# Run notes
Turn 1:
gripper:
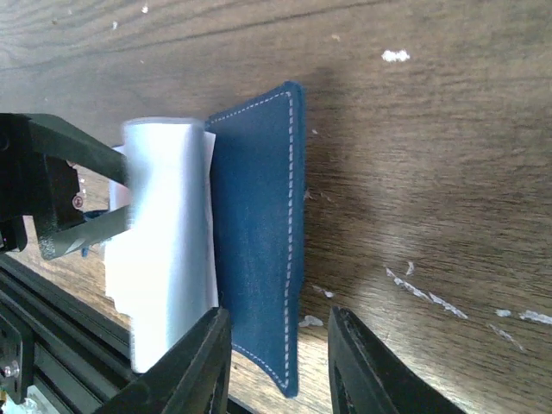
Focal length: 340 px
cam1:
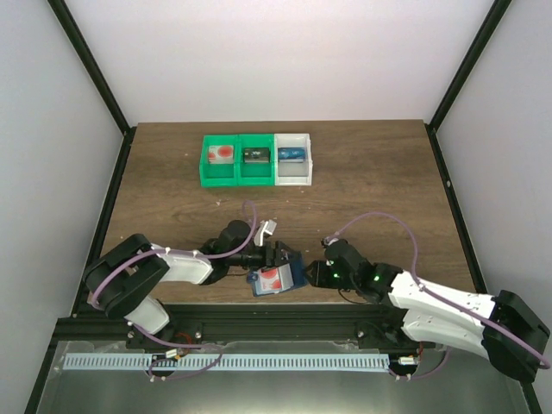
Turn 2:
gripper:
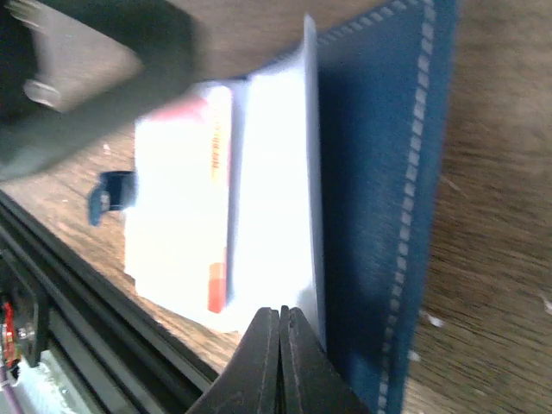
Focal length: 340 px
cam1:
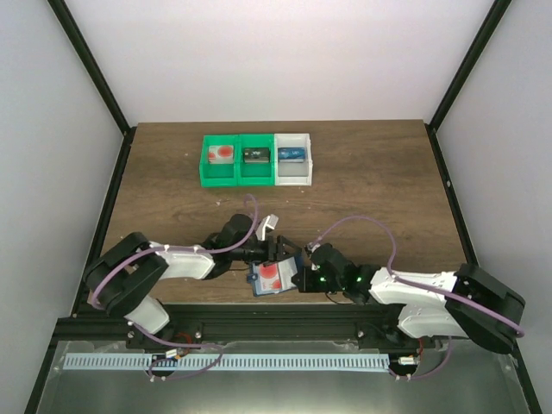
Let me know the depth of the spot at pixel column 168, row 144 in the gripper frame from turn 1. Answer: 12.4 cm
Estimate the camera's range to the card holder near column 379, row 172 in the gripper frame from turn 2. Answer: 10.0 cm
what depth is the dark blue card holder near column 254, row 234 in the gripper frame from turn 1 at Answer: 12.2 cm
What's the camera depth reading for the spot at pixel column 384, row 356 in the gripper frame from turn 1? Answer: 6.5 cm
